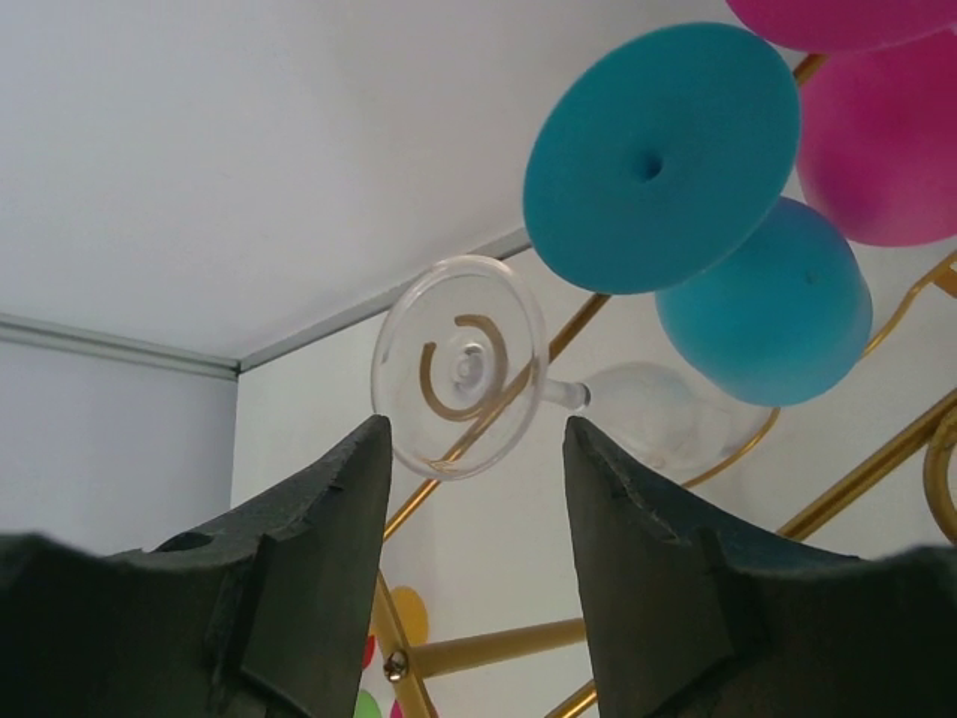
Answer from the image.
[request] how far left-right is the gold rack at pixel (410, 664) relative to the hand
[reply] Left: 2.0 cm.
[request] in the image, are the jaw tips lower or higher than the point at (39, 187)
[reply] Lower.
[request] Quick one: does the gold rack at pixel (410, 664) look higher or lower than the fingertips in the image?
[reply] Lower.
